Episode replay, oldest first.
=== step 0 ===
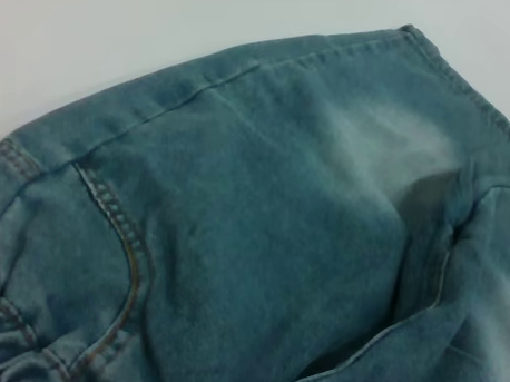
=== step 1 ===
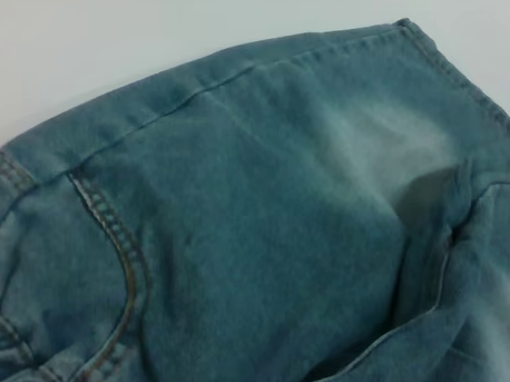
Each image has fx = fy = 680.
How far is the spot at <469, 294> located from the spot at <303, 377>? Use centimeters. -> Approximately 9.9 cm.
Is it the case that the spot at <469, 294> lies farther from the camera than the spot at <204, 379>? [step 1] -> Yes.
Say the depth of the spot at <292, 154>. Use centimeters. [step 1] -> Approximately 39.7 cm.
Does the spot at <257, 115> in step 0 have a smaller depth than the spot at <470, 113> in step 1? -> Yes.
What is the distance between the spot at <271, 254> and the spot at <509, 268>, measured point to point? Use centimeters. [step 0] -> Approximately 18.1 cm.
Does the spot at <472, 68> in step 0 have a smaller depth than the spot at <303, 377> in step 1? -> No.
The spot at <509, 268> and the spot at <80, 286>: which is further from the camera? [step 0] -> The spot at <509, 268>.
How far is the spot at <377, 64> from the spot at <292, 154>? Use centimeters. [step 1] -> Approximately 15.9 cm.
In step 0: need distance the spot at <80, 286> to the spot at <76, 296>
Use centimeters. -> Approximately 0.6 cm.
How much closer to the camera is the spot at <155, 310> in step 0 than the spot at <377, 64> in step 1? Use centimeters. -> 23.6 cm.
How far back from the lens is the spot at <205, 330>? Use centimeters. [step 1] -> Approximately 28.9 cm.
